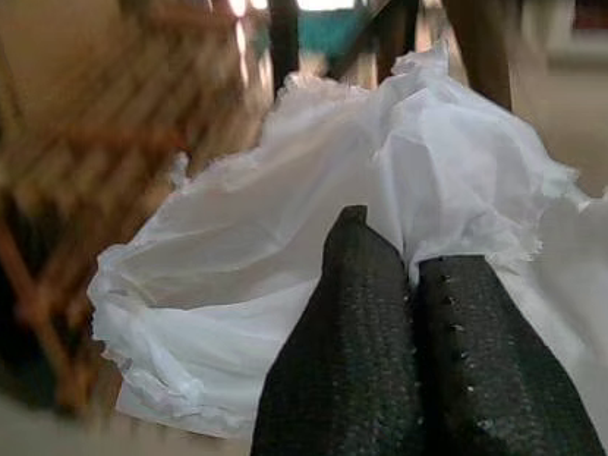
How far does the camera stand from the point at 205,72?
872 mm

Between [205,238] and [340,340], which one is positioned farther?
[205,238]

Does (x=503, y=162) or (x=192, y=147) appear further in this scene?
(x=192, y=147)

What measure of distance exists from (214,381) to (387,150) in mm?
52

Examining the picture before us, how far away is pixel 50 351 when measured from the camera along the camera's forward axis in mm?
797

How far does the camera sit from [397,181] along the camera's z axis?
91 mm

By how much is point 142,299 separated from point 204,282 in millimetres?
13

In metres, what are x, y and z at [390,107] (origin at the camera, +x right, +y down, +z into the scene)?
(0.015, -0.021, 0.101)

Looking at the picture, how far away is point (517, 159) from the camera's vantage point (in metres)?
0.110

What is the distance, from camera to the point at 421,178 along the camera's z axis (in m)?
0.090

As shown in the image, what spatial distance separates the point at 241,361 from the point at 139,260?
0.095 feet

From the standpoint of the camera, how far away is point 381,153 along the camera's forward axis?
9.4cm

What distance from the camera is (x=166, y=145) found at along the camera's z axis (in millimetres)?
675

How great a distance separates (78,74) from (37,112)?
119 millimetres

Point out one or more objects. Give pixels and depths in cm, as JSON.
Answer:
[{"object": "crumpled white tissue", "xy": [473, 179], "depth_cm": 9.8}]

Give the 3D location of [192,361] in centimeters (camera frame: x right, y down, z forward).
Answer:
(-2.0, 2.4, 11.0)

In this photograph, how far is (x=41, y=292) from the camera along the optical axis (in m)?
0.769
